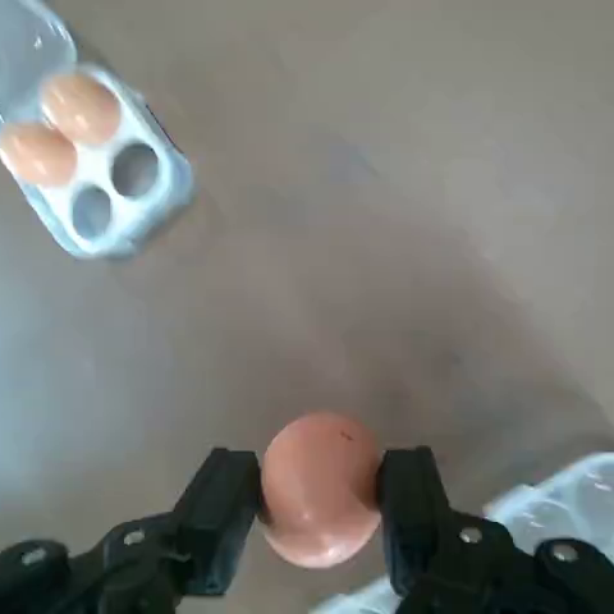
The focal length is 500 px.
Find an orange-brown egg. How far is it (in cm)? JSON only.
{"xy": [37, 154], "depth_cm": 32.1}
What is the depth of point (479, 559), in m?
0.09
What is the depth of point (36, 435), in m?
0.41
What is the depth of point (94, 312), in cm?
38.7
